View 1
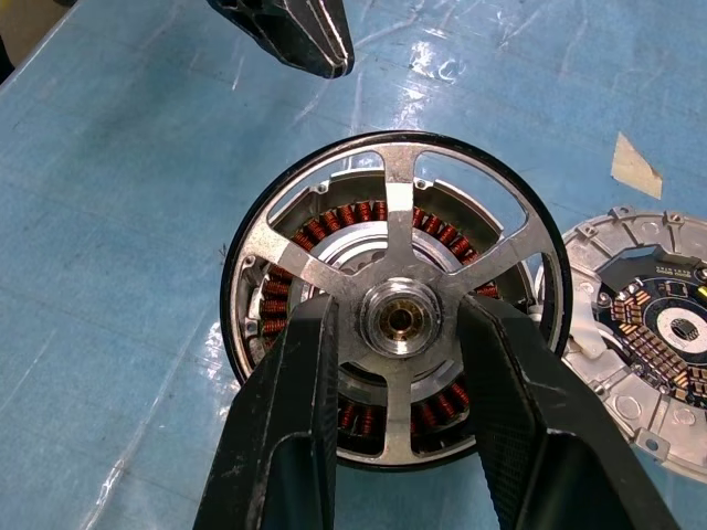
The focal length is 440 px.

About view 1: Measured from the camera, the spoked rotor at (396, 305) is 10 centimetres away.
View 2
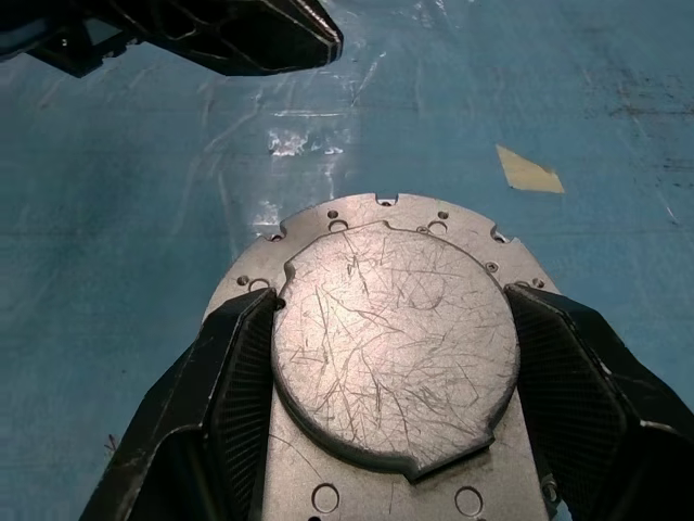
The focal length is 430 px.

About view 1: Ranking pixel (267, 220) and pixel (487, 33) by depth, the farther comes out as pixel (487, 33).
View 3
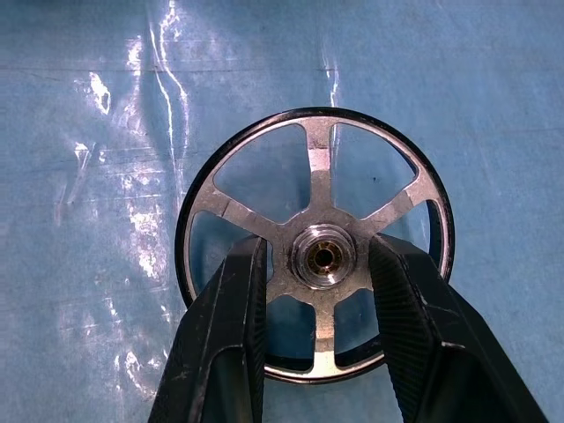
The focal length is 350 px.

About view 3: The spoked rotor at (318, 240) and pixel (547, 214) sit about 14 centimetres from each other.
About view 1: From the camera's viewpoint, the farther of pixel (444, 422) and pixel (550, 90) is pixel (550, 90).
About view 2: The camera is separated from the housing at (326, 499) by 7 centimetres.
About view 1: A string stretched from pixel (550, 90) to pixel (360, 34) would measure 10 centimetres.
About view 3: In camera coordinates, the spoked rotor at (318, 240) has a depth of 9 centimetres.
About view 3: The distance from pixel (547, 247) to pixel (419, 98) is 9 centimetres.
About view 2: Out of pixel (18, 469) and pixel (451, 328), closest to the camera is pixel (451, 328).
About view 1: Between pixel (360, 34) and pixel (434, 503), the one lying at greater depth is pixel (360, 34).
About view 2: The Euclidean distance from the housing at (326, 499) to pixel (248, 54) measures 9 centimetres.
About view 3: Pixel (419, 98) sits 16 centimetres from the camera.
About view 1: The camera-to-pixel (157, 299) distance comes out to 16 centimetres.
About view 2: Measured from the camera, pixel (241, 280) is 11 centimetres away.
